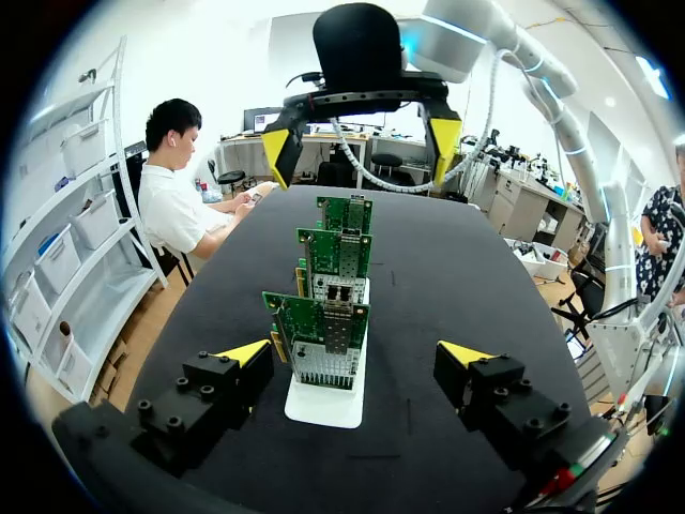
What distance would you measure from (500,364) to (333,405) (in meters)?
0.19

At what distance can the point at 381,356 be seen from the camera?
0.26 metres

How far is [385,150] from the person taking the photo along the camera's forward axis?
8.297ft

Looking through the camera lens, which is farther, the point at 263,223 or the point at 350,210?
the point at 263,223

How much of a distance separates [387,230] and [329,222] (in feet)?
0.84

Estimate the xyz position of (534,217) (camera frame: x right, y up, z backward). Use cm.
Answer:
(167.1, 40.5, -154.6)

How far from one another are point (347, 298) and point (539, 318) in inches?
16.16

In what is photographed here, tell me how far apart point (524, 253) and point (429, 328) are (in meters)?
1.90

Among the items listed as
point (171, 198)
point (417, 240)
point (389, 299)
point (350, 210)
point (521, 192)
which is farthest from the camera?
point (521, 192)

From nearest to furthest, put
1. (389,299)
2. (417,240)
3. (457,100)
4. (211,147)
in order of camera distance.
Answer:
(389,299) < (417,240) < (211,147) < (457,100)

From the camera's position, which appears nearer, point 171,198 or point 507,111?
point 171,198

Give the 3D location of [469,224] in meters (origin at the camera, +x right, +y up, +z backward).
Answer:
(0.328, 0.106, -0.569)

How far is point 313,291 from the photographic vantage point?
218 mm

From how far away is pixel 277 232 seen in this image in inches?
18.21

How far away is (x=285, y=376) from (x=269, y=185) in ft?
3.87

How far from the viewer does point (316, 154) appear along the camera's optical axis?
8.676ft

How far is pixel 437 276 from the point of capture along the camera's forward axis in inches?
15.14

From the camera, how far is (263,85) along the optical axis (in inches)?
85.60

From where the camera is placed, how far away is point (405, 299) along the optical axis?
0.34 metres

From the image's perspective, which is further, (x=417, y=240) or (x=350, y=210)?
(x=417, y=240)

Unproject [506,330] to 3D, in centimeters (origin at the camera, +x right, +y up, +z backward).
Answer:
(24.8, -11.0, -29.0)

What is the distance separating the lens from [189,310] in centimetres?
27.6

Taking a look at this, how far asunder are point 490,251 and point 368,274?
1.063 feet
